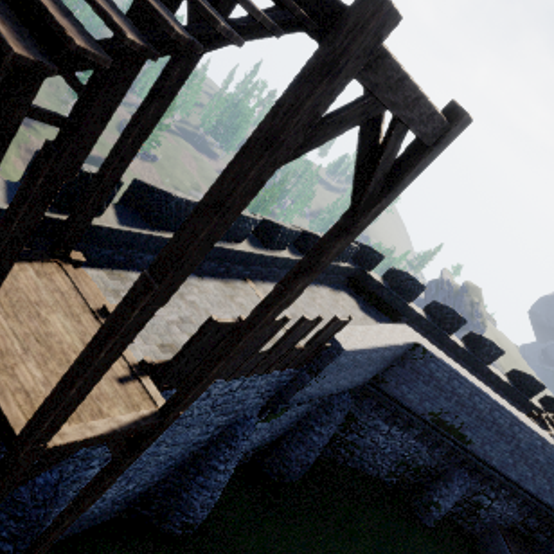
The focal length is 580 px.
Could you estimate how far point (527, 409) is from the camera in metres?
32.5

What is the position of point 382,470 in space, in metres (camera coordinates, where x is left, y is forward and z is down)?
(-5.18, 28.80, 9.76)

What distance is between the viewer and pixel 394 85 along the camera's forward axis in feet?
19.7

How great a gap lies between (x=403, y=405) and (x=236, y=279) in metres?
11.7

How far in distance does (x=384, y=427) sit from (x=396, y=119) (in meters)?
22.8

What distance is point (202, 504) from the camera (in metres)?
18.5

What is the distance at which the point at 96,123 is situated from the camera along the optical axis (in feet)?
21.2

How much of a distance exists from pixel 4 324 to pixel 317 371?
36.7 feet

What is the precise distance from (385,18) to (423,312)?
2579 cm

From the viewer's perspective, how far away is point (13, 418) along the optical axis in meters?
6.95

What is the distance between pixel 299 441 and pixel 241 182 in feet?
71.2

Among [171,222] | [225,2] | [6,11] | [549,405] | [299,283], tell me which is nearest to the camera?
[6,11]

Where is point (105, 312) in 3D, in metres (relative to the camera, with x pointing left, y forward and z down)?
(3.19, 10.35, 0.65)

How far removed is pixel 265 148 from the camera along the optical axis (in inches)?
209

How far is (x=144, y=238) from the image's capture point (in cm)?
1369

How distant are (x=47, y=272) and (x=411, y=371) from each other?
60.8 feet

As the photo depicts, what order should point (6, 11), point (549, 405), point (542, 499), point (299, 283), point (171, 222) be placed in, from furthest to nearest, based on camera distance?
point (549, 405)
point (542, 499)
point (171, 222)
point (299, 283)
point (6, 11)

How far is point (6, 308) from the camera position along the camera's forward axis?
28.2 ft

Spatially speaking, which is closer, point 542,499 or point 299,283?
point 299,283

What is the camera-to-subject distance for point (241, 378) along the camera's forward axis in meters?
14.7

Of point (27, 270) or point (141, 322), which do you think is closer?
point (141, 322)

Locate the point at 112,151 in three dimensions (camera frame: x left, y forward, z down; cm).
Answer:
(285, 1003, -208)

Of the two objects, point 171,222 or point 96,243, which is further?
point 171,222
